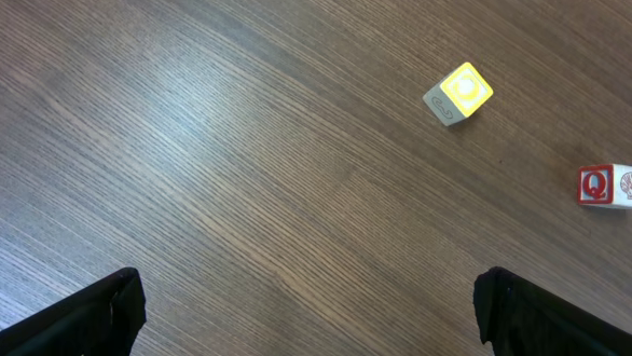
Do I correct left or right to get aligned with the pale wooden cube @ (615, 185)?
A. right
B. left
A. right
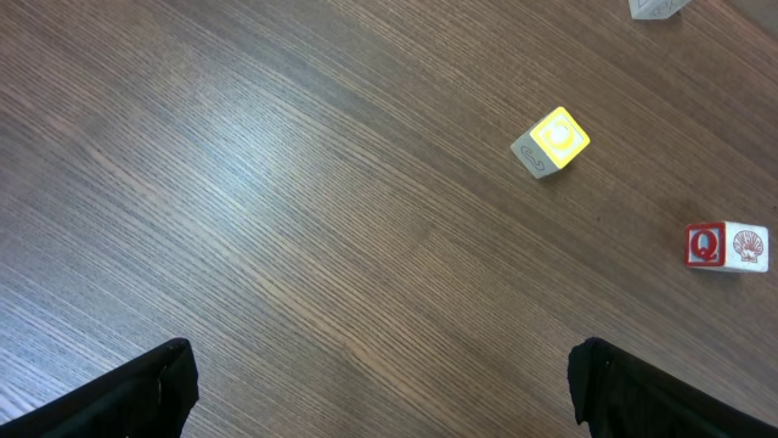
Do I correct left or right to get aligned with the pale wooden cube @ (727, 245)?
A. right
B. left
A. right
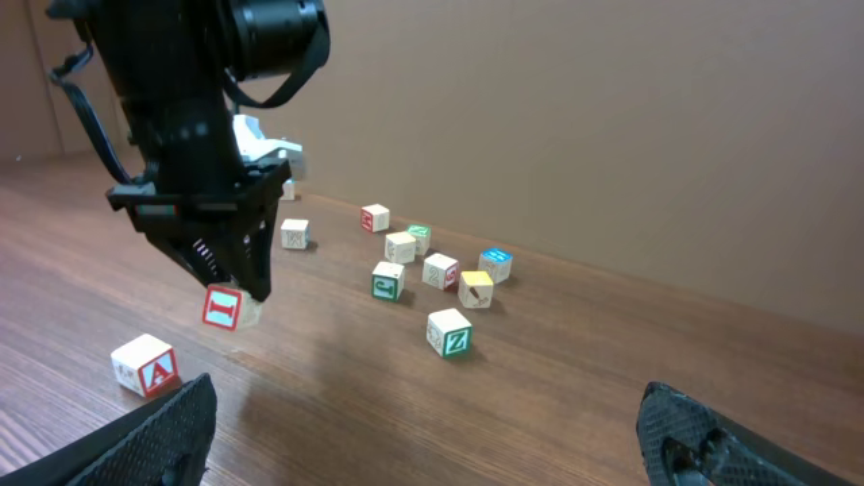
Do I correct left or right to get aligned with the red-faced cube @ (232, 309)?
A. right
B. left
B. left
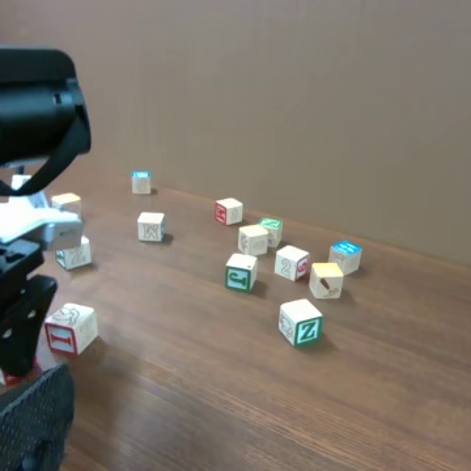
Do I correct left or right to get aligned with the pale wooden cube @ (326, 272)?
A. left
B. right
B. right
